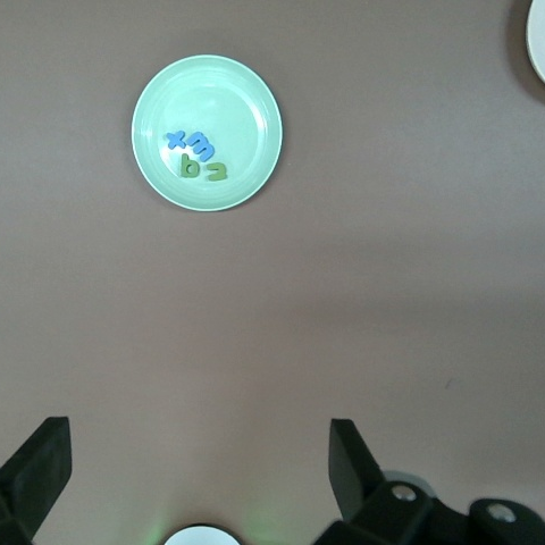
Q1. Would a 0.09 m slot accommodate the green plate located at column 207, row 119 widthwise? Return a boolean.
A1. false

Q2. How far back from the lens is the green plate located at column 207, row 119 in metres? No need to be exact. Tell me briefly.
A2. Roughly 0.60 m.

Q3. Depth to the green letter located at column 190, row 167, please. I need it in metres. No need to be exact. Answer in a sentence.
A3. The depth is 0.61 m.

